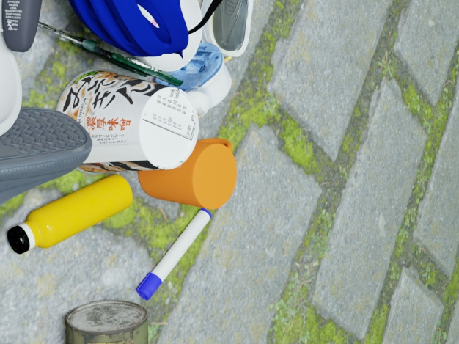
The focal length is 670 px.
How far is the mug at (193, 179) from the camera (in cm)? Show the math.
Opposite edges: (137, 174), (237, 174)
Real size across the line of sight ≈ 12.3 cm
Size in the image = 237 - 137 = 100 px
Depth = focal length · real size / size in the image = 670 · 12.3 / 100 = 82.4 cm
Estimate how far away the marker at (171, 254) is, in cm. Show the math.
Opposite edges: (208, 210), (140, 296)
Real size across the line of sight ≈ 14.2 cm
Size in the image = √((208 - 140)² + (296 - 210)²) = 110 px
Depth = focal length · real size / size in the image = 670 · 14.2 / 110 = 86.5 cm
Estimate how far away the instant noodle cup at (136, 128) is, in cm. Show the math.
Opposite edges: (56, 110), (195, 110)
Real size across the line of sight ≈ 15.4 cm
Size in the image = 195 - 56 = 139 px
Depth = focal length · real size / size in the image = 670 · 15.4 / 139 = 74.2 cm
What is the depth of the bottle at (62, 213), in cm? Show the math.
Opposite edges: (9, 245), (129, 184)
Real size across the line of sight ≈ 14.6 cm
Size in the image = √((129 - 9)² + (245 - 184)²) = 135 px
Depth = focal length · real size / size in the image = 670 · 14.6 / 135 = 72.5 cm
